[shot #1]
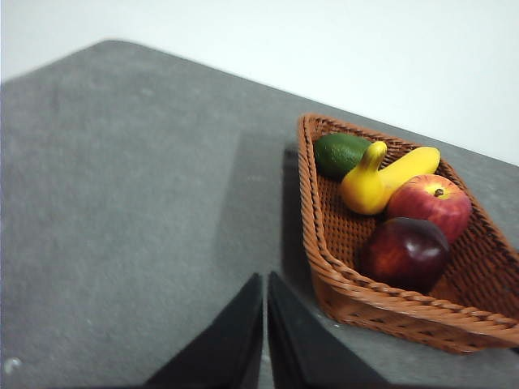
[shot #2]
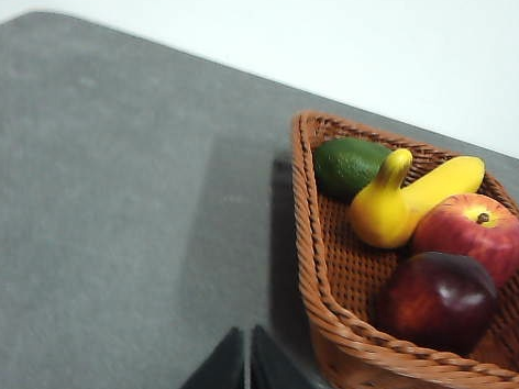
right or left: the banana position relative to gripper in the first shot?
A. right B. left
A
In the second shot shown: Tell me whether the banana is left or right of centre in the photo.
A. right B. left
A
